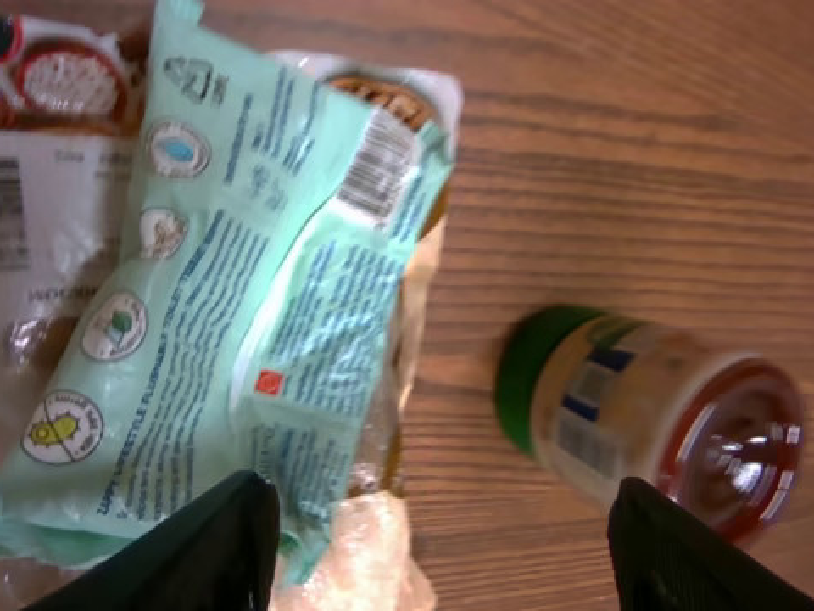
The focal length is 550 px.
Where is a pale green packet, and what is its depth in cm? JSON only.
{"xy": [212, 382], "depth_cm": 12.3}
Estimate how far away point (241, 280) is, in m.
0.12
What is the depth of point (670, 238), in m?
0.25
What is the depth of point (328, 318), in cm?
13.6
